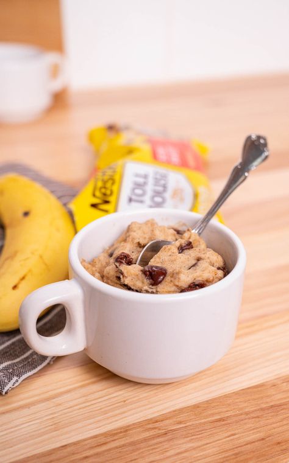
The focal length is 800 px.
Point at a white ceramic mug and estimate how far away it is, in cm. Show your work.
Position in the image: (136, 314)
Edge pixels: (19, 316), (239, 303)
Apparent size = sqrt((239 - 19)^2 + (316 - 303)^2) = 220 px
Real size: about 11.3 cm
Distance = focal length * real size / apparent size = 800 * 11.3 / 220 = 41.1 cm
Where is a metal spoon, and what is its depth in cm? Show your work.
Position in the image: (234, 181)
Edge pixels: (144, 266), (266, 139)
Apparent size = sqrt((266 - 144)^2 + (266 - 139)^2) = 176 px
Real size: about 11.1 cm
Distance = focal length * real size / apparent size = 800 * 11.1 / 176 = 50.5 cm
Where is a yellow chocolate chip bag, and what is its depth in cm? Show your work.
Position in the image: (141, 174)
Edge pixels: (89, 181), (203, 170)
Apparent size = sqrt((203 - 89)^2 + (181 - 170)^2) = 115 px
Real size: about 8.2 cm
Distance = focal length * real size / apparent size = 800 * 8.2 / 115 = 57.0 cm
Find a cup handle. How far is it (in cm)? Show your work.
Position in the image: (72, 323)
Edge pixels: (50, 355), (60, 281)
Apparent size = sqrt((60 - 50)^2 + (355 - 281)^2) = 75 px
Real size: about 3.8 cm
Distance = focal length * real size / apparent size = 800 * 3.8 / 75 = 40.5 cm
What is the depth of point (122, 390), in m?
0.43
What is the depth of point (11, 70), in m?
0.81
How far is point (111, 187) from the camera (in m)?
0.55
